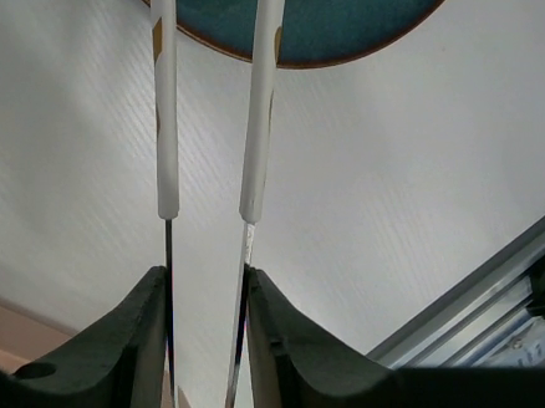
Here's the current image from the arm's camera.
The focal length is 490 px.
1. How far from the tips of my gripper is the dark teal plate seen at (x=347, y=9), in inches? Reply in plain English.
5.9 inches, roughly.
